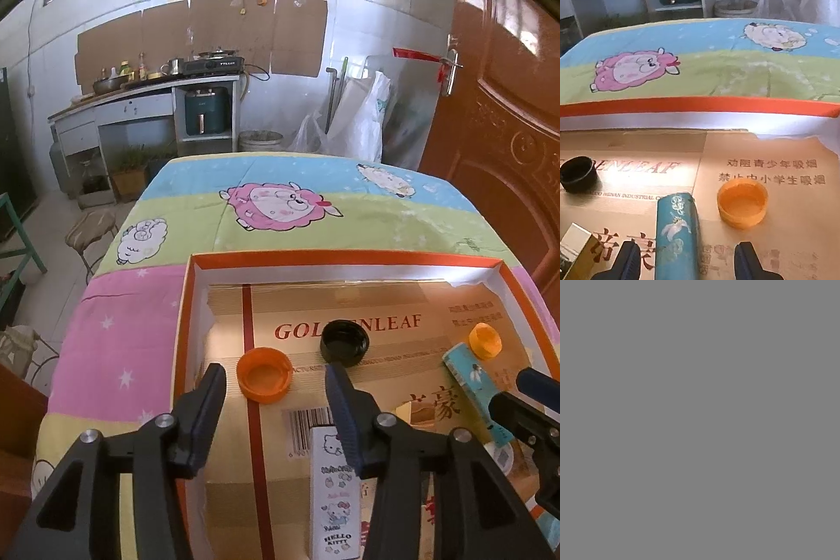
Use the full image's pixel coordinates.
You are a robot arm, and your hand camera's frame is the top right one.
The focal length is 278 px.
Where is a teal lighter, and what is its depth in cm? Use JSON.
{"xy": [677, 265], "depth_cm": 13.2}
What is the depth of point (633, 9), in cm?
161.2
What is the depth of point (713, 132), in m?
0.219
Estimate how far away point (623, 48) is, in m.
0.381
